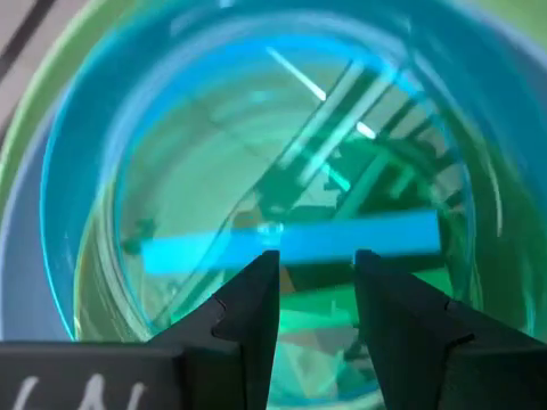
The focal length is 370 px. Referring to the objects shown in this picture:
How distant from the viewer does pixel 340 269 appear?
116mm

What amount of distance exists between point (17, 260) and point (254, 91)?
112 millimetres

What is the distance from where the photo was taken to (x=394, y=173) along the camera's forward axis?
4.70 inches

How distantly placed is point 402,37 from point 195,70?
72 millimetres

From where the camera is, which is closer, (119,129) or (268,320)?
(268,320)

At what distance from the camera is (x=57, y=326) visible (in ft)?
0.497

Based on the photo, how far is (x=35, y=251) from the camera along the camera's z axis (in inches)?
5.79

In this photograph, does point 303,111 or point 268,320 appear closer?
point 268,320

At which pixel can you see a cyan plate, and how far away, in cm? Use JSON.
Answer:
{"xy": [303, 205], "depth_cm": 12.3}

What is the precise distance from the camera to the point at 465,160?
11.9 cm

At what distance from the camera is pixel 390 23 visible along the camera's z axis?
0.381 ft

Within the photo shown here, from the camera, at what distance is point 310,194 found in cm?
12.3

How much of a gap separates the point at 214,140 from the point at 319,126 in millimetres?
39

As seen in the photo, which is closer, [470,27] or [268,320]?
[268,320]

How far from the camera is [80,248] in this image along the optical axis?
14.7 centimetres

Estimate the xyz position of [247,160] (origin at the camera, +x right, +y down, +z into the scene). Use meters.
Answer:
(-0.009, -0.016, 0.132)

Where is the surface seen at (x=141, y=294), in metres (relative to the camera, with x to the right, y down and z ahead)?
(-0.050, 0.034, 0.140)
